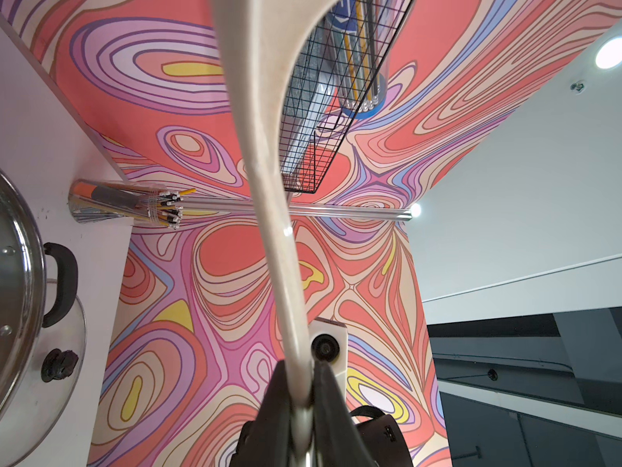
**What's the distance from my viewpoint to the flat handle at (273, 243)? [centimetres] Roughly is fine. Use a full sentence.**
From the viewpoint of this photo, the flat handle at (273, 243) is 7 cm away.

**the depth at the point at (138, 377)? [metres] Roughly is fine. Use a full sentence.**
The camera is separated from the point at (138, 377) by 0.68 m.

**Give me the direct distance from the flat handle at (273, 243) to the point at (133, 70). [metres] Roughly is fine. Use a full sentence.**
Going straight from the flat handle at (273, 243) to the point at (133, 70) covers 0.56 m.

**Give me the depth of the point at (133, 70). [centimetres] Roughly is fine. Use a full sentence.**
The distance from the camera to the point at (133, 70) is 45 cm.

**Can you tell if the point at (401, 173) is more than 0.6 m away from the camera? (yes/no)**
Yes

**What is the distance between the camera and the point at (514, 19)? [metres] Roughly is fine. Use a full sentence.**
In this image, the depth of the point at (514, 19) is roughly 0.44 m.

